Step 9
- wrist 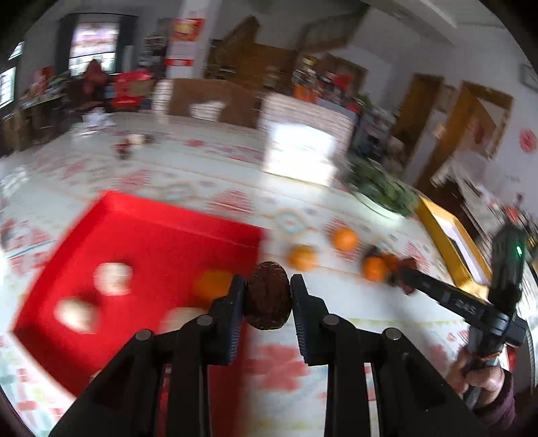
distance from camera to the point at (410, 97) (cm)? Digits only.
249.9
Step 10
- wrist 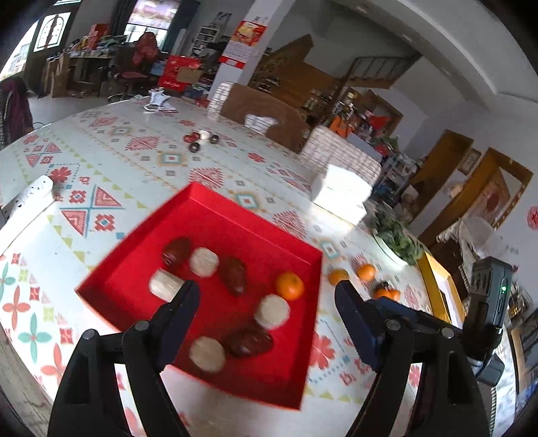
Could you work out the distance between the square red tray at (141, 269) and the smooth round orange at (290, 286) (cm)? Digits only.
17.7
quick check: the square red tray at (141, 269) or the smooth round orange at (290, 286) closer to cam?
square red tray
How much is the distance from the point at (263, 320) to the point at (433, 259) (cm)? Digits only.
71.2
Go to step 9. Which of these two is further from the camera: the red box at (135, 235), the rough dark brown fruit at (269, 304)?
red box
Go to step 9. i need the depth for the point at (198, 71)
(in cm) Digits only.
192.1
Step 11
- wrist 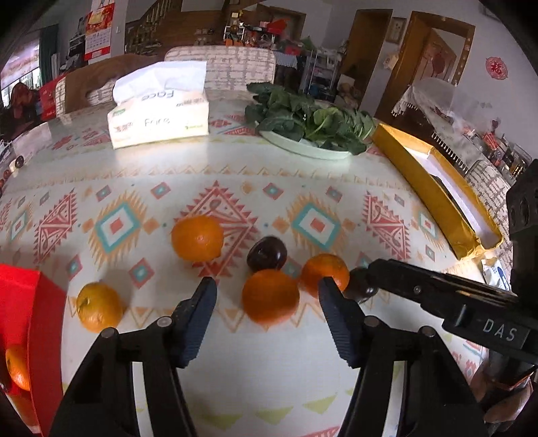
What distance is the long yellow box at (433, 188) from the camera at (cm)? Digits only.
23.5
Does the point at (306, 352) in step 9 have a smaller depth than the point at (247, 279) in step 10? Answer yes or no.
Yes
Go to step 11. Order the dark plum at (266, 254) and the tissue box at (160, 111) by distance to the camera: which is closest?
dark plum
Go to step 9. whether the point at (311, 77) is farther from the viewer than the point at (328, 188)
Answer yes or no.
Yes
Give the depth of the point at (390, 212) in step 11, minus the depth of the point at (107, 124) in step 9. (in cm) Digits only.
-24.2
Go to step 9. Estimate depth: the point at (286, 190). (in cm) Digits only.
38.0
